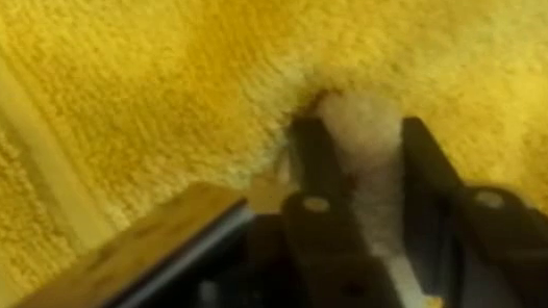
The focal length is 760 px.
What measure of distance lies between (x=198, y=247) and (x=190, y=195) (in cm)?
1.9

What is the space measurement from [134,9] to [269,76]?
0.106ft

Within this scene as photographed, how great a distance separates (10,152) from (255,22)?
0.193ft

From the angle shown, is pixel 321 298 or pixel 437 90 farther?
pixel 437 90

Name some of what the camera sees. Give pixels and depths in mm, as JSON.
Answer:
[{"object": "small ball", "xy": [364, 120], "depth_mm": 166}]

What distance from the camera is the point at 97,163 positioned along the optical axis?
0.163 meters

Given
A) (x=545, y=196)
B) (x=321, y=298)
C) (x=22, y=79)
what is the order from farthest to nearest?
1. (x=545, y=196)
2. (x=22, y=79)
3. (x=321, y=298)

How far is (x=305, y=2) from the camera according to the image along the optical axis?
0.164m

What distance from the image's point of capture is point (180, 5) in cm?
16.0

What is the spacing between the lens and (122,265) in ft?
0.361

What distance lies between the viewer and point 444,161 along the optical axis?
14.7 centimetres

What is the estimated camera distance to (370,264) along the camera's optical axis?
105mm

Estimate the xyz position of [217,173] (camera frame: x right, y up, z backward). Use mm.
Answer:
(-13, -4, -170)

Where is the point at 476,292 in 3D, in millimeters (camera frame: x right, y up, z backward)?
(28, -19, -109)

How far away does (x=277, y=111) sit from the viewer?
0.169 meters

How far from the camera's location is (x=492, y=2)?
0.567 feet

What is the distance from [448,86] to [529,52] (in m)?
0.021

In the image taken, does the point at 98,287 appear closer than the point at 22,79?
Yes
